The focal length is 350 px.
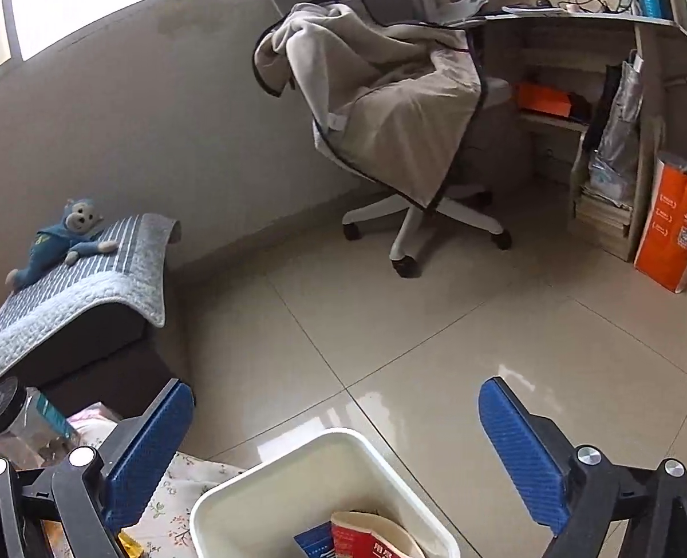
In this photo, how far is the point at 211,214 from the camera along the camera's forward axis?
1197mm

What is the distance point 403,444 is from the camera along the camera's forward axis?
60.4 cm

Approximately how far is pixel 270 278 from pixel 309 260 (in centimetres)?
14.6

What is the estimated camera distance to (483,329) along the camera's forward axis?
2.566 ft

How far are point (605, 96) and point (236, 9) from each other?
3.839ft

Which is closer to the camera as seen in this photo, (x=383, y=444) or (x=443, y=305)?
(x=383, y=444)

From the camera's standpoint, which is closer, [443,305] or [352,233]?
[443,305]

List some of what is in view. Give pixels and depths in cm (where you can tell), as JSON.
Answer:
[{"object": "floor", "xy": [394, 329], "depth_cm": 85.4}, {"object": "glossy red cup", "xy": [372, 543]}, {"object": "bin", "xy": [280, 460], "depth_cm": 34.6}]

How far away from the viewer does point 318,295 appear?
103.5 cm

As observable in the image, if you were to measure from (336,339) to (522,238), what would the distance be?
68.4 centimetres

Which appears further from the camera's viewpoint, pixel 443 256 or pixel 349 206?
pixel 349 206

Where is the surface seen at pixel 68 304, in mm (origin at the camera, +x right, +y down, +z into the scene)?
(-532, 47, 532)

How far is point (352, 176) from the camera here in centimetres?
139.2

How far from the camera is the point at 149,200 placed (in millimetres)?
1063

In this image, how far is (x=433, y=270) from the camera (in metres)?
1.01

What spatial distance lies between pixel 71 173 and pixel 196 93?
50.6cm

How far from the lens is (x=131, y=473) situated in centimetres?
6.5

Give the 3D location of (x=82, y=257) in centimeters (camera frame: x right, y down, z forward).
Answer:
(-65.5, -5.8, 71.0)
